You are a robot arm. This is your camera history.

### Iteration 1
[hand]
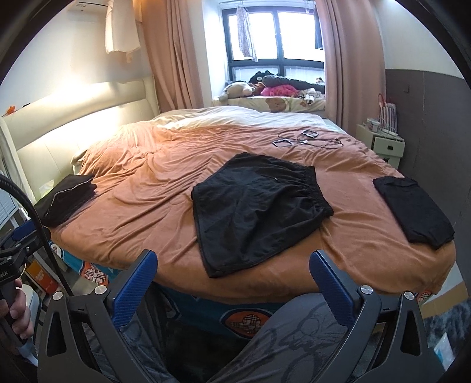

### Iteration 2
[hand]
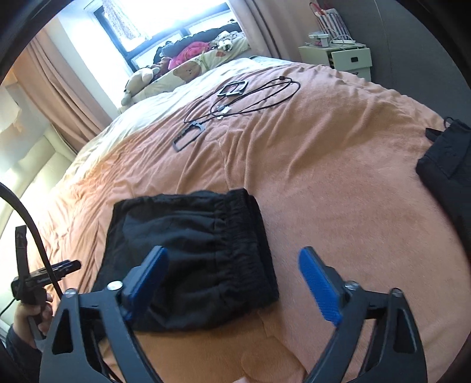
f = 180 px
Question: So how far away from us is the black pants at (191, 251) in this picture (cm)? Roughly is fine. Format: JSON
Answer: {"result_cm": 21}

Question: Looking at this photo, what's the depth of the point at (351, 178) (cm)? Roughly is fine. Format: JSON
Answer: {"result_cm": 19}

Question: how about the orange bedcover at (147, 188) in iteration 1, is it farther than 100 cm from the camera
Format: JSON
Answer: {"result": false}

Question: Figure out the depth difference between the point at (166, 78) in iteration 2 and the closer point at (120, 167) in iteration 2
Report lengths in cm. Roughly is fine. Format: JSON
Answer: {"result_cm": 47}

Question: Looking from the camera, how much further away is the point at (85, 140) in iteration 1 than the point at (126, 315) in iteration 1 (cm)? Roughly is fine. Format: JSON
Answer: {"result_cm": 90}

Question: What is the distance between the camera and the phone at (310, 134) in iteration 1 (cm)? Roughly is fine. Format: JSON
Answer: {"result_cm": 88}

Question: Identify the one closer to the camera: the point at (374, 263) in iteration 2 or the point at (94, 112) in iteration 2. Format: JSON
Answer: {"result": "point at (374, 263) in iteration 2"}

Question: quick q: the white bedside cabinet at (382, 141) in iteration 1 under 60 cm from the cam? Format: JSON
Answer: {"result": false}

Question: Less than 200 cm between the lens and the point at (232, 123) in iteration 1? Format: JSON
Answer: {"result": true}

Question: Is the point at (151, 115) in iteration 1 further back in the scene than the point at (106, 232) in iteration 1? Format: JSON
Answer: {"result": true}

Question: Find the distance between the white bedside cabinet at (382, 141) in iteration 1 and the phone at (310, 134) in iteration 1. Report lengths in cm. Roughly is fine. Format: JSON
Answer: {"result_cm": 96}

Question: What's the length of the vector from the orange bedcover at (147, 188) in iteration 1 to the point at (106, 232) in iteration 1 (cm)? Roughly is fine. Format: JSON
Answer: {"result_cm": 22}

